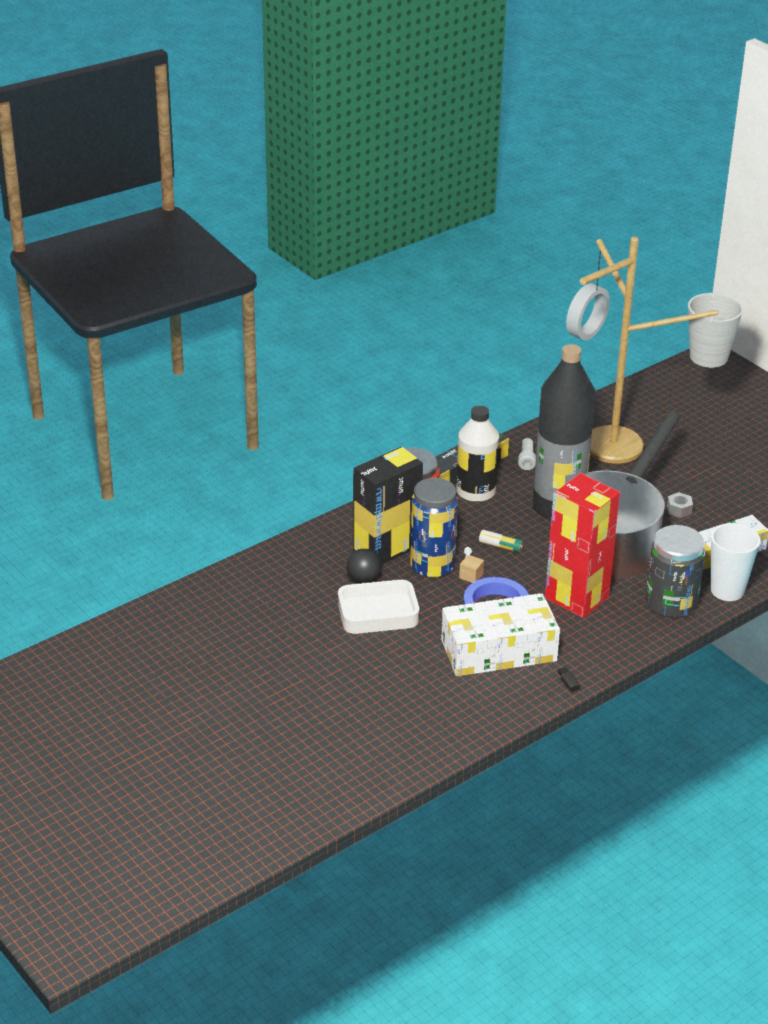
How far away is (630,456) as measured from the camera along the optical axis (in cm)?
337.2

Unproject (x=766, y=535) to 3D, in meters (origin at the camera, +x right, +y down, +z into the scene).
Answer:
(0.624, 0.038, 3.169)

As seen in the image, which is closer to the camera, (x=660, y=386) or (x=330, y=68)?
(x=660, y=386)

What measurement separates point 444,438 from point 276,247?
38.37 inches

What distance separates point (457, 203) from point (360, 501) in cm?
249.2

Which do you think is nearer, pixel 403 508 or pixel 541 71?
pixel 403 508

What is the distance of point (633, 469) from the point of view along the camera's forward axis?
3.199 m

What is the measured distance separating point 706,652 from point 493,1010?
104.5 cm

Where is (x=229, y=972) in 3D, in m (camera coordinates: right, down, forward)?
(-0.267, 0.795, 3.350)

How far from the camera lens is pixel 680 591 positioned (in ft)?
9.871

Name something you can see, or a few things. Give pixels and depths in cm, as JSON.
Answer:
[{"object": "box", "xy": [500, 634], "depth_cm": 290.9}]

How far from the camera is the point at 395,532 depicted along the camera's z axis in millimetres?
3122

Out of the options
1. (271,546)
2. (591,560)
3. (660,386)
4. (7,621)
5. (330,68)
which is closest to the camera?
(591,560)

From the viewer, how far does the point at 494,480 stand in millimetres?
3278

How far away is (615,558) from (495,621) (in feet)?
0.894

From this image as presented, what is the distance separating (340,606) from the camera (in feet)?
9.947

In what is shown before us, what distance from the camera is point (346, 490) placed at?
4468 mm

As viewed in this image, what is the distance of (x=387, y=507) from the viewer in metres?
3.079
